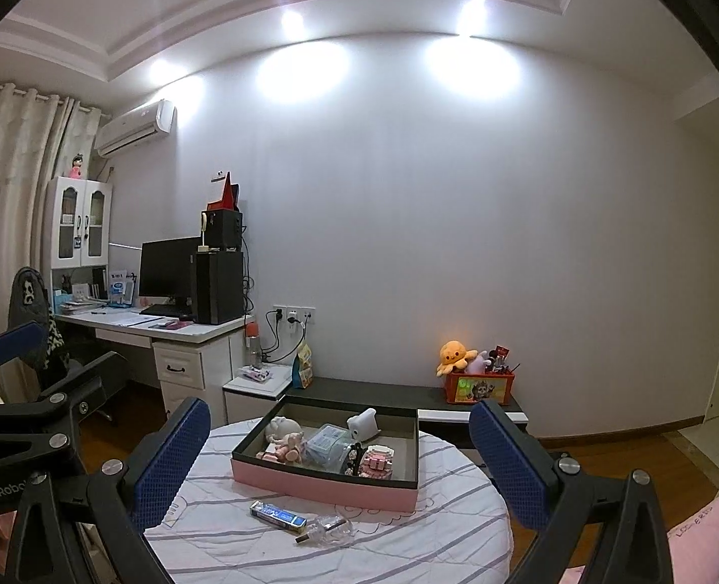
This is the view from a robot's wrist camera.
Depth estimate for pixel <449, 566>, please.
24 cm
Could you estimate how far pixel <392, 288> is from the camera?
159 cm
Find the distance between pixel <283, 284> and pixel <440, 200>.
95 cm
Could you tell me how far apart pixel <449, 566> and pixel <411, 221> really are?
148 cm
